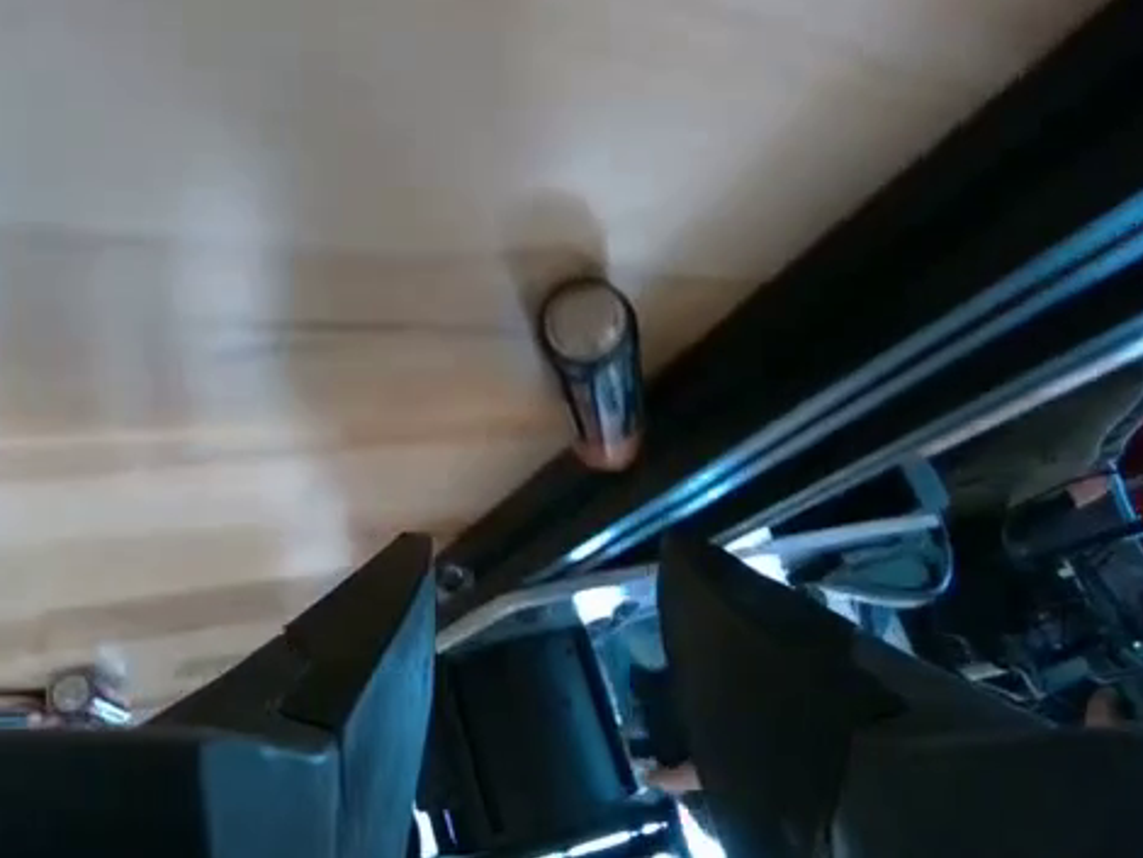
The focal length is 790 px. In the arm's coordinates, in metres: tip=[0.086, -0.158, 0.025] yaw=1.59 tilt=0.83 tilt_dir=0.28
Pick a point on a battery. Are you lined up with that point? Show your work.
Battery: at (587, 322)
Spot straight below the gripper: (469, 355)
Error right in the image ≈ 0.015 m
Error up in the image ≈ 0.013 m
Image right, in the arm's axes = (cos(yaw), sin(yaw)) = (cos(1.59), sin(1.59)) = (-0.019, 1.000)
Image up, in the arm's axes = (-sin(yaw), cos(yaw)) = (-1.000, -0.019)
Move = error right · image right + error up · image up = 0.015 · (-0.019, 1.000) + 0.013 · (-1.000, -0.019) = (-0.013, 0.015) m
New position = tip + move = (0.086, -0.158) + (-0.013, 0.015) = (0.073, -0.143) m
Distance to move = √((-0.013)² + 0.015²) = 0.01985 m
Lined up (within 0.02 m)? 0.01985 < 0.02, so yes
